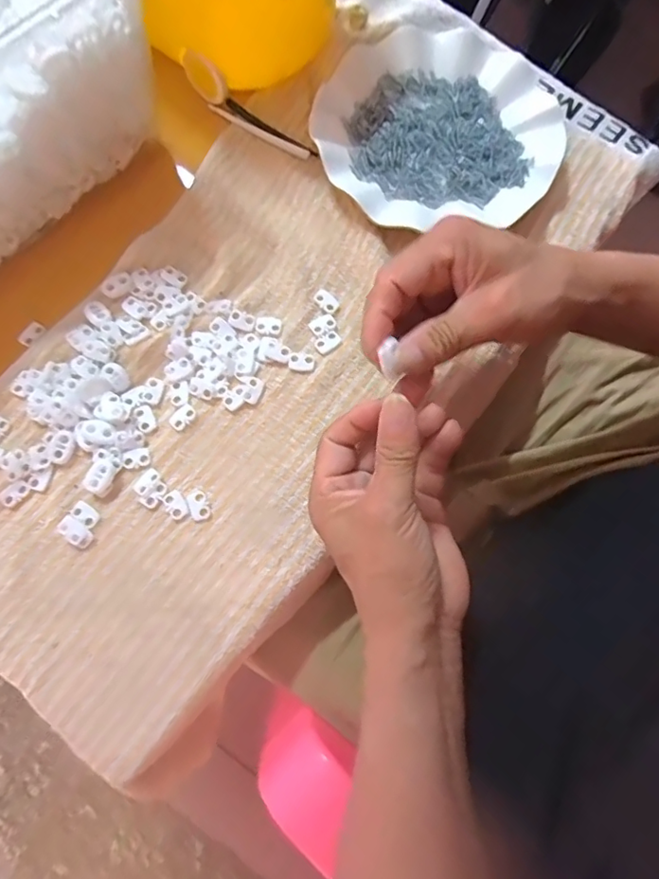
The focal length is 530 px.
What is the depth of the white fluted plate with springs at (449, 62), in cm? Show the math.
Edge pixels: (309, 128), (565, 128)
Real span across the view ~ 20.0 cm
Span in the image = 565 - 309 = 256 px
Depth = focal length * real span / span in the image = 530 * 20.0 / 256 = 41.4 cm
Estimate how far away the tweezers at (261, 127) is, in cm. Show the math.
Edge pixels: (220, 104), (309, 159)
Real span across the view ~ 8.3 cm
Span in the image = sqrt((309 - 220)**2 + (159 - 104)**2) = 105 px
Depth = focal length * real span / span in the image = 530 * 8.3 / 105 = 41.9 cm
